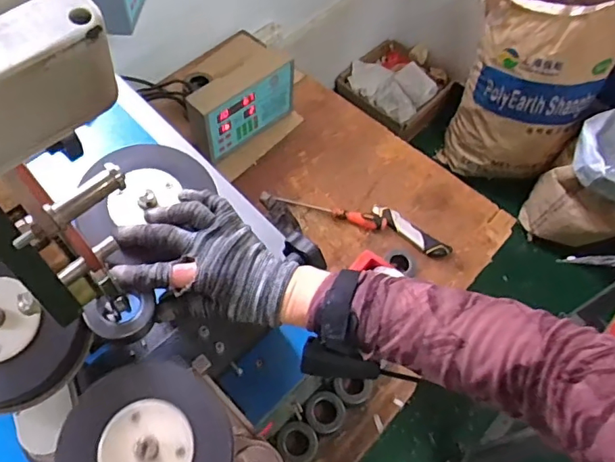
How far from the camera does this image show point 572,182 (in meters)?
1.587

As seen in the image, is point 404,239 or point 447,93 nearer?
point 404,239

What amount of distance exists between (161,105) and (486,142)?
1.086m

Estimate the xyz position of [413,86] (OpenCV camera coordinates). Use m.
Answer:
(0.366, -0.498, 1.795)

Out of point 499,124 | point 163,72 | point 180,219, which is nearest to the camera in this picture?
point 180,219

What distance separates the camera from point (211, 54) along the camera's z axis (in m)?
1.162

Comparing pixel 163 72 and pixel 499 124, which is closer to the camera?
pixel 163 72

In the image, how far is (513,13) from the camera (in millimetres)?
1397

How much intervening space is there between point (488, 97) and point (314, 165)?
2.632ft

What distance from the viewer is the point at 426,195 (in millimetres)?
1049

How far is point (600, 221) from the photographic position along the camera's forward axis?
5.227 feet

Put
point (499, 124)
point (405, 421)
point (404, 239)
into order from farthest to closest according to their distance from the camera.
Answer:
point (499, 124) → point (405, 421) → point (404, 239)

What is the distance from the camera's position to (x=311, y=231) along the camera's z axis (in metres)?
0.982

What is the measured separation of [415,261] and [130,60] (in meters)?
0.692

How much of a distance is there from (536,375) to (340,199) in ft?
2.269

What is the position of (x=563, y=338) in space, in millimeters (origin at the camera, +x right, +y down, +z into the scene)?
(168, 71, 350)

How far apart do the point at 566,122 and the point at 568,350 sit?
1.420 m

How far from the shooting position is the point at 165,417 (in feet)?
1.332

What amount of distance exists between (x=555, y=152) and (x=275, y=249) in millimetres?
1227

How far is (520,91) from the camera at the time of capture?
148.9cm

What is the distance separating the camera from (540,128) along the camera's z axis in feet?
5.068

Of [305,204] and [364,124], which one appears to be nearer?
[305,204]

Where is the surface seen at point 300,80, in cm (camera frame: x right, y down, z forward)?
(-1.7, -33.5, 114.2)
